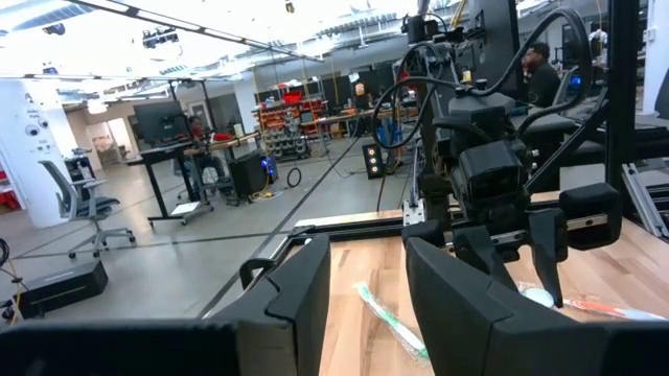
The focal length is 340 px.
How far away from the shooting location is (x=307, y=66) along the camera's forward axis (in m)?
4.844

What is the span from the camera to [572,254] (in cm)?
48.6

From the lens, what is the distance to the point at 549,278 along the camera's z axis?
24.7 centimetres

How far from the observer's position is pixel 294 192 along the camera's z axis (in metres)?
3.509

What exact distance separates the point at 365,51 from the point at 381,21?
448 millimetres

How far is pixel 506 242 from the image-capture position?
28.0cm

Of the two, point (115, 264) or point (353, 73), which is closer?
point (115, 264)

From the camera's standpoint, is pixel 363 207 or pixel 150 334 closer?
pixel 150 334

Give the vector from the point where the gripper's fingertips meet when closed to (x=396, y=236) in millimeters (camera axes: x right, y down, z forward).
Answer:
(98, 64, 511)

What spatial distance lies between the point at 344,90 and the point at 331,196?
2.099m

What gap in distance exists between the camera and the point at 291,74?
484.2cm

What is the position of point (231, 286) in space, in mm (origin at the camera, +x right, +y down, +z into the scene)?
(-673, 607, 2144)

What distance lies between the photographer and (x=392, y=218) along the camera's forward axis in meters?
0.670

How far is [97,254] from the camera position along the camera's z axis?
2928 mm

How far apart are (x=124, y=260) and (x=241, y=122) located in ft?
8.539

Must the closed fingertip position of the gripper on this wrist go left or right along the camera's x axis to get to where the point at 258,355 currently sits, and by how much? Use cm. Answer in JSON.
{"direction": "left", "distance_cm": 2.0}

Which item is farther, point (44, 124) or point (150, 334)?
point (44, 124)

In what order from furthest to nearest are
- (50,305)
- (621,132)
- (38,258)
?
(38,258), (50,305), (621,132)

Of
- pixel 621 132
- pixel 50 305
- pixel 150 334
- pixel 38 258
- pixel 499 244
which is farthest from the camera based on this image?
pixel 38 258

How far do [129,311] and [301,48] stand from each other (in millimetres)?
3932

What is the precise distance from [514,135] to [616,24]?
1.311 feet

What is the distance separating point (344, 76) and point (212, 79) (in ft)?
5.978

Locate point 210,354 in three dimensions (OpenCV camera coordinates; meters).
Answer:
(-0.013, 0.017, 0.036)

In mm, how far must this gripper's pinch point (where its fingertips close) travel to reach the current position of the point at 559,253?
216

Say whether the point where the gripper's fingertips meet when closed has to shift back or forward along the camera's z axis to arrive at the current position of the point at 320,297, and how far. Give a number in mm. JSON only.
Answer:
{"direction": "back", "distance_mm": 26}

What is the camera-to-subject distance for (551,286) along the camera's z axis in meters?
0.247

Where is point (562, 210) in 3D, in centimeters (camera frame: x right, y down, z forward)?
(19.1, 1.6, 28.5)
